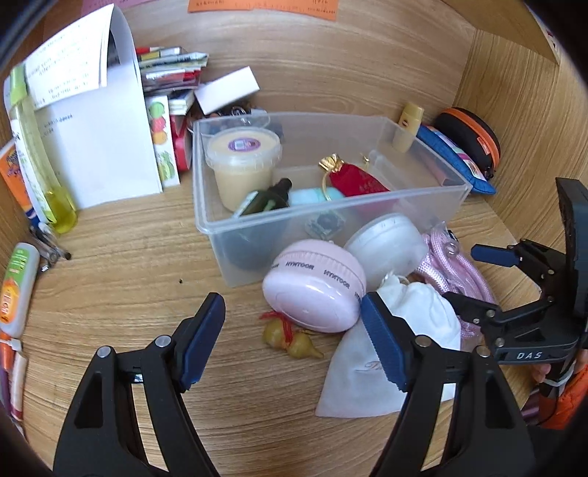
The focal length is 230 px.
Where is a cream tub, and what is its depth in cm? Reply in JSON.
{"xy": [242, 161], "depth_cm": 16.7}
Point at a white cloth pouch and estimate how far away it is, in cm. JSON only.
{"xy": [355, 383], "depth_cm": 10.3}
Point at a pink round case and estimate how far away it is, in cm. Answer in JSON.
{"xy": [316, 289], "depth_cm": 10.8}
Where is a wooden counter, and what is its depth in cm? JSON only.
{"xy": [121, 264], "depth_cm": 15.9}
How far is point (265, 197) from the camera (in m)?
0.169
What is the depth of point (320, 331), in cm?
13.8
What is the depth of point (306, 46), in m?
0.238
